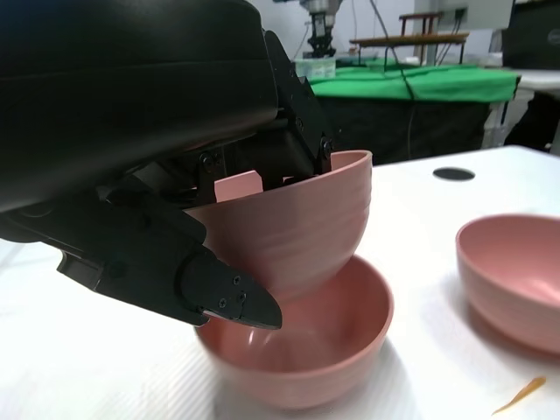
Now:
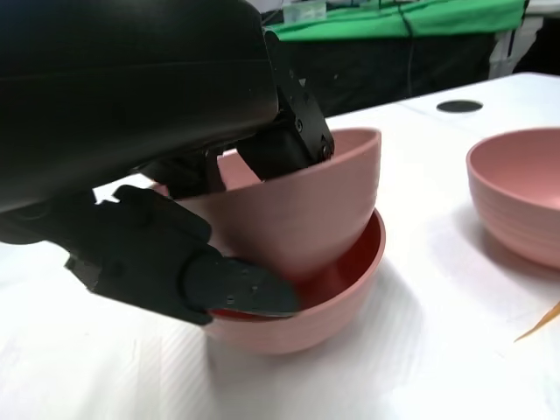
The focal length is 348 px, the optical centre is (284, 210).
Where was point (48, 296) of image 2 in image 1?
[60, 330]
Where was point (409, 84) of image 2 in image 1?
[409, 144]
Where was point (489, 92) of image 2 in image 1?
[482, 162]
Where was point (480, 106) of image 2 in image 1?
[473, 176]
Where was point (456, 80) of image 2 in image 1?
[452, 143]
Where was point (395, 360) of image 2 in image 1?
out of view
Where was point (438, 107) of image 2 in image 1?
[434, 172]
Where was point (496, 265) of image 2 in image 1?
[479, 338]
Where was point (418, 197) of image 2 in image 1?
[412, 263]
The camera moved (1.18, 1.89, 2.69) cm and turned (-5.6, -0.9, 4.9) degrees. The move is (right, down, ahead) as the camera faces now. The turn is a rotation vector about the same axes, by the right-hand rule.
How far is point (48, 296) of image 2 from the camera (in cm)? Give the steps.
Match in image 1: (60, 330)
Lens distortion: small
Without the rotation = (60, 330) rotated by (5.6, 0.9, -4.9) degrees = (83, 310)
Disparity in x = 83 - 48 = 35 px
Pixels from centre = 83 - 284 = -201 px
Depth = (focal length * move right - pixels from centre * move ahead) / disparity = (348 * 1.18 - (-201) * 2.69) / 35 = (410.64 - (-540.69)) / 35 = 951.33 / 35 = 27.2 cm
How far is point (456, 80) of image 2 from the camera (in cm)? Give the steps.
Match in image 1: (452, 143)
Lens distortion: small
Without the rotation = (452, 143) rotated by (5.6, 0.9, -4.9) degrees = (455, 91)
Disparity in y = 91 - 80 = 11 px
Pixels from centre = 91 - 210 = -119 px
Depth = (focal length * move down - pixels from centre * move ahead) / disparity = (348 * 1.89 - (-119) * 2.69) / 11 = (657.72 - (-320.11)) / 11 = 977.83 / 11 = 88.9 cm
